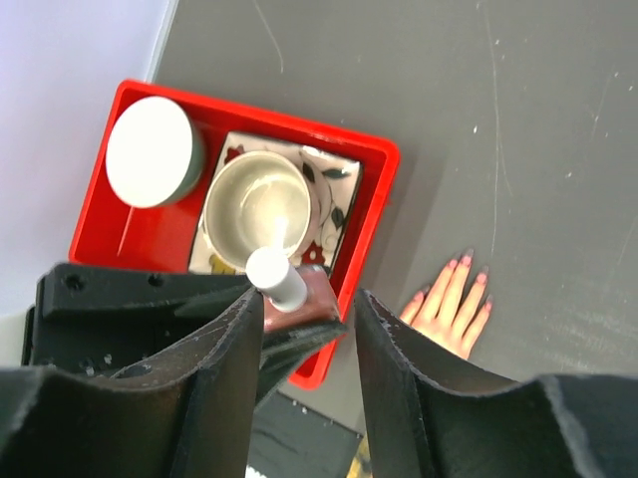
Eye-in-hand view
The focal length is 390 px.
The direct distance between the flowered square plate at (337, 188) and the cream cup at (261, 207) works out to 4.2 inches.
The estimated depth of the cream cup at (261, 207) from the camera is 20.5 inches.
In camera coordinates, the nails at (466, 262) has a depth of 17.5 inches.
Relative to the camera, the flowered square plate at (337, 188) sits at a depth of 19.2 inches.
Between pixel (306, 49) and pixel (297, 323), the greater distance from the camera belongs to pixel (306, 49).
Of pixel (301, 141) and pixel (249, 98), the one nearer the lens is pixel (301, 141).
